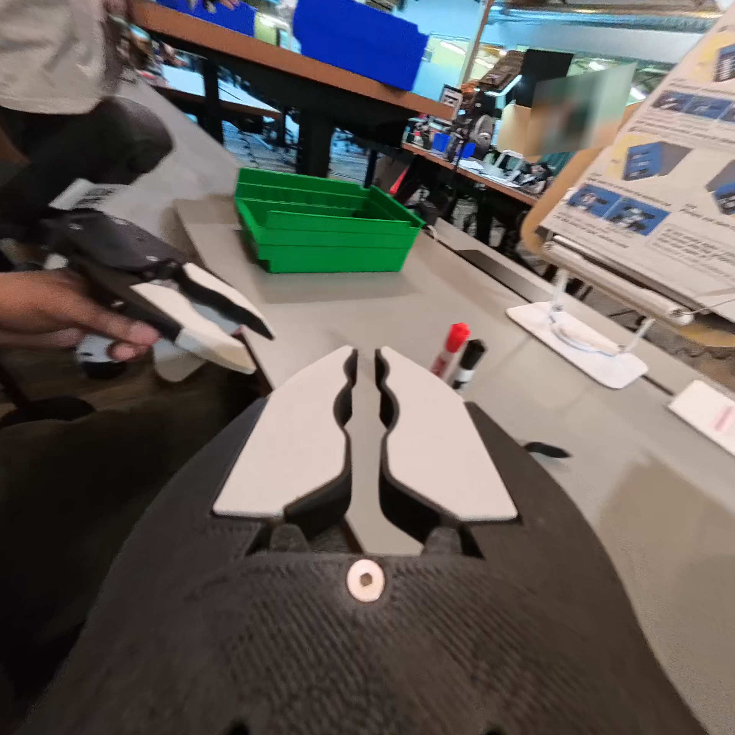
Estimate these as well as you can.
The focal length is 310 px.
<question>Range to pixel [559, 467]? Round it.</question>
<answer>I'd estimate 0.34m.</answer>
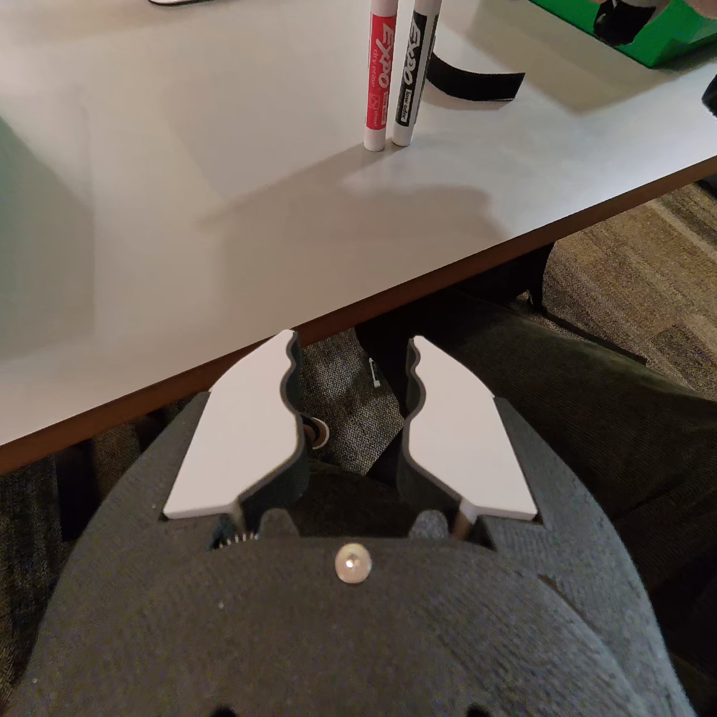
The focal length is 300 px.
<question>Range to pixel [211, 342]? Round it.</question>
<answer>I'd estimate 0.19m.</answer>
